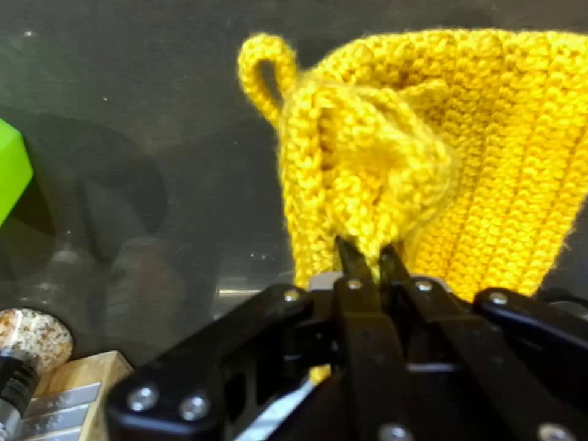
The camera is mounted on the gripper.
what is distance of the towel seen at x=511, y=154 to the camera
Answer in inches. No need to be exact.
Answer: about 8 in
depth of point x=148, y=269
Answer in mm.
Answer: about 308 mm
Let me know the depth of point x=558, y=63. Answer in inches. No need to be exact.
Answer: about 7 in
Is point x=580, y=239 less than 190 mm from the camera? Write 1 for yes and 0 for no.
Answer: 0
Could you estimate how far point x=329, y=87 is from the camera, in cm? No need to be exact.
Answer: about 16 cm
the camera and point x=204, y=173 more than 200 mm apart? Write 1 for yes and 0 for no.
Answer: 1
